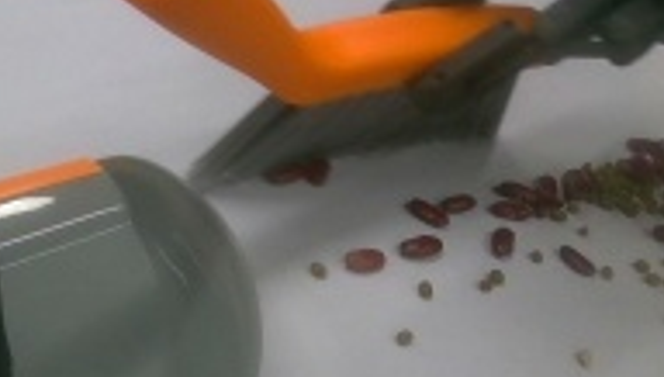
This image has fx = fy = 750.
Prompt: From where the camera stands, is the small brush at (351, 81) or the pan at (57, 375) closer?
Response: The pan.

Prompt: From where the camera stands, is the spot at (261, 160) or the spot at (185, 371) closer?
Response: The spot at (185, 371).

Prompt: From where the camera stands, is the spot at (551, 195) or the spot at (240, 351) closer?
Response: The spot at (240, 351).

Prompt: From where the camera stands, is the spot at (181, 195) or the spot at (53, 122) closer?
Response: The spot at (181, 195).

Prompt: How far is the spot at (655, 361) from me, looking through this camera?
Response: Approximately 9.7 in.

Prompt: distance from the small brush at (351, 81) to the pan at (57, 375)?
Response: roughly 4.9 in

